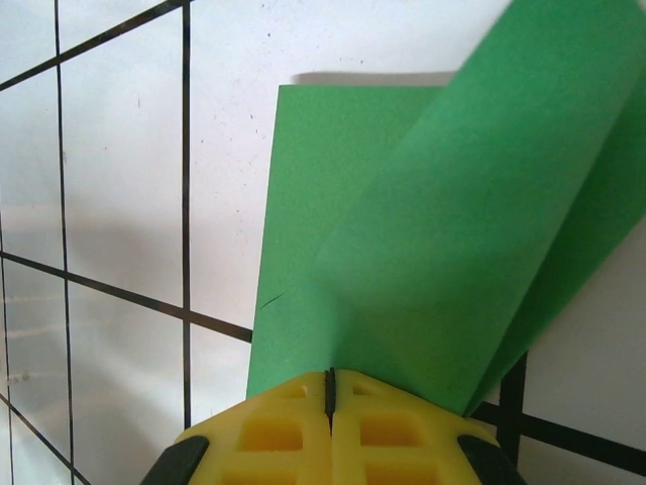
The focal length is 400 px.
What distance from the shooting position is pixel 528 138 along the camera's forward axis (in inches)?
2.58

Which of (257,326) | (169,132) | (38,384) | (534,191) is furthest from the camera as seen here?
(38,384)

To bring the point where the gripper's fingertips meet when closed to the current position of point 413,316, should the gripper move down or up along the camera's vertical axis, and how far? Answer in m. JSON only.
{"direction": "up", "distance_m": 0.020}

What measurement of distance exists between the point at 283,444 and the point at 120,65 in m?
0.15

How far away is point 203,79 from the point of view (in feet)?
0.39

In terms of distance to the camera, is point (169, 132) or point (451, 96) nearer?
point (451, 96)

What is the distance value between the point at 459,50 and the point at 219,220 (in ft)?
0.25

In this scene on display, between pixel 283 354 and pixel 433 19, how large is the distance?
0.271 feet

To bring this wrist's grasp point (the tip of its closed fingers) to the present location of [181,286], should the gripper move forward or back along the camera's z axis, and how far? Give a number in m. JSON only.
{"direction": "forward", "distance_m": 0.040}

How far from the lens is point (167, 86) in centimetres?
13.1

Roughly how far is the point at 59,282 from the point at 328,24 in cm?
18.4

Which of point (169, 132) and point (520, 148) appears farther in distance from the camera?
point (169, 132)

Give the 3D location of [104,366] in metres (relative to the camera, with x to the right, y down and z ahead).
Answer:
(-0.095, 0.052, 0.172)

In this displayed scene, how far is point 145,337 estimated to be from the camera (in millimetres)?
149

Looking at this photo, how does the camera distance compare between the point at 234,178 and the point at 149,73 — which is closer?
the point at 234,178

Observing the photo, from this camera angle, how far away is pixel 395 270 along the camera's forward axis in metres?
0.08

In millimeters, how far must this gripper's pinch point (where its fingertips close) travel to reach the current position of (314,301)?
22

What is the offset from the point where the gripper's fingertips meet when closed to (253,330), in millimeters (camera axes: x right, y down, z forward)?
(-21, -11, 17)

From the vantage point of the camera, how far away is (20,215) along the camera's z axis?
0.23 metres

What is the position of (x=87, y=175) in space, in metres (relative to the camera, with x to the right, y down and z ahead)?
(-0.101, -0.031, 0.170)

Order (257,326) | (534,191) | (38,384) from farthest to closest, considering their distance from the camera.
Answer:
1. (38,384)
2. (257,326)
3. (534,191)

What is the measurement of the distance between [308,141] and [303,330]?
0.05 meters

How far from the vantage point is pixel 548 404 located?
0.225 feet

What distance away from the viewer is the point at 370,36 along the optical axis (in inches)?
3.32

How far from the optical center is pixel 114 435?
0.17 m

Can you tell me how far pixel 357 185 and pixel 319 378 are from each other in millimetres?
42

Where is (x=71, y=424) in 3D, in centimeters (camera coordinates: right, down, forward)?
(-12.8, 9.1, 20.2)
